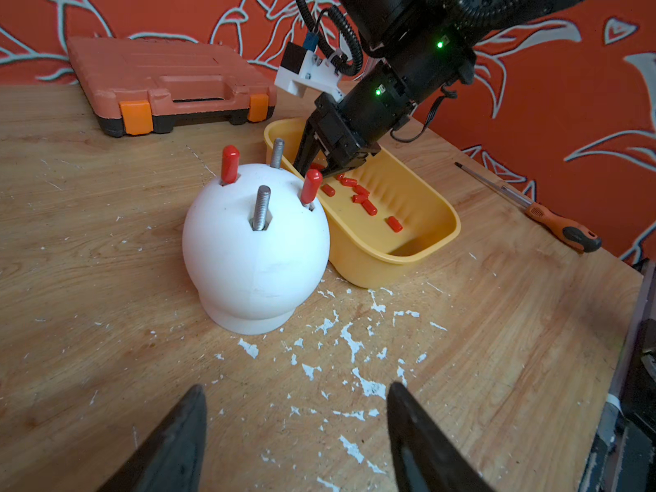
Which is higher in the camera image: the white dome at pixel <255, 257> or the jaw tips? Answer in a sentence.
The white dome at pixel <255, 257> is higher in the camera image.
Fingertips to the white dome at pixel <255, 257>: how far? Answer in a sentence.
The straight-line distance between the gripper tips and the white dome at pixel <255, 257> is 9.4 cm.
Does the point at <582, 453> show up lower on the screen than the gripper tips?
Yes.
